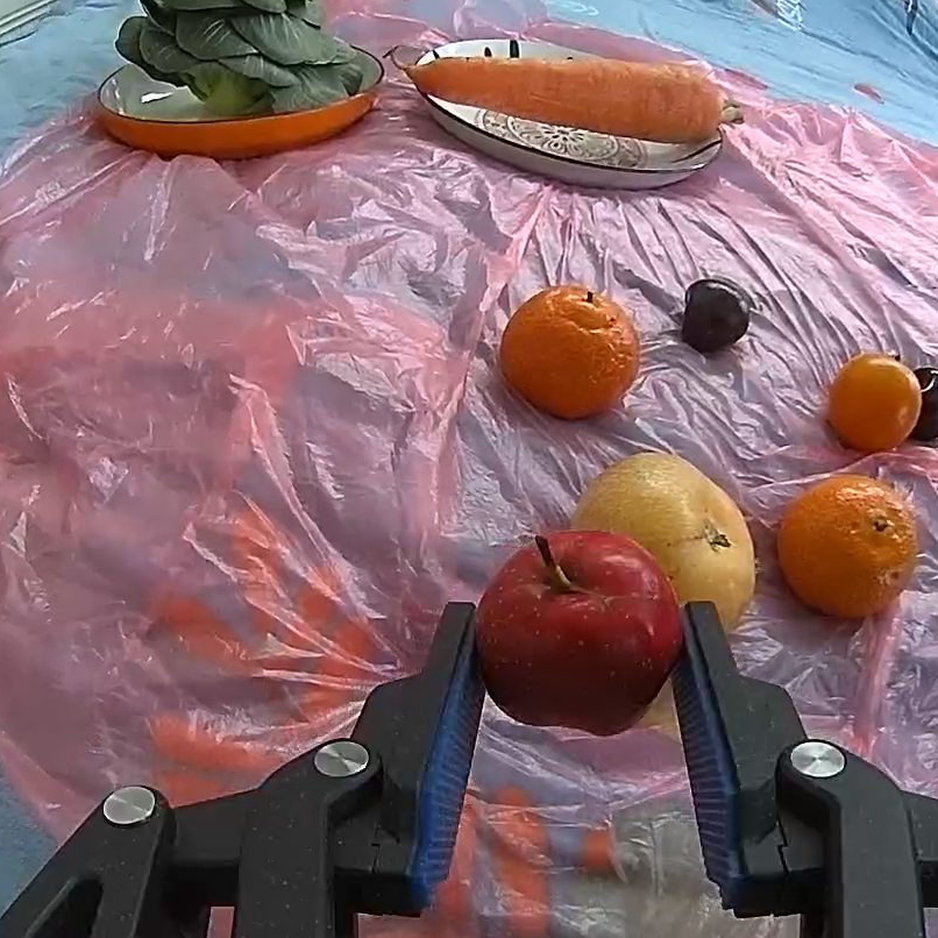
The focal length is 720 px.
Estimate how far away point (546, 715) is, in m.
0.105
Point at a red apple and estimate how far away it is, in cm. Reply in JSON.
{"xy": [578, 629], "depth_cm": 10.1}
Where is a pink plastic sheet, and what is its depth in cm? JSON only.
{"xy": [196, 375], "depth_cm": 18.7}
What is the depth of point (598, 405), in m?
0.230
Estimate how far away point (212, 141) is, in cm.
29.2
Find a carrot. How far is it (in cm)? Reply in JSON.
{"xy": [569, 102], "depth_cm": 36.5}
